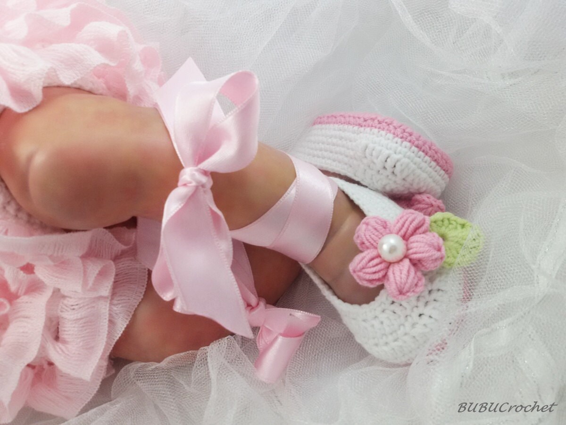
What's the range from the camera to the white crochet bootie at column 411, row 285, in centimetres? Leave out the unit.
41.2
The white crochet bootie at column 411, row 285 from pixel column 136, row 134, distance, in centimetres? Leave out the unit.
15.5
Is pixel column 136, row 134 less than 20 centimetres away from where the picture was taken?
No.
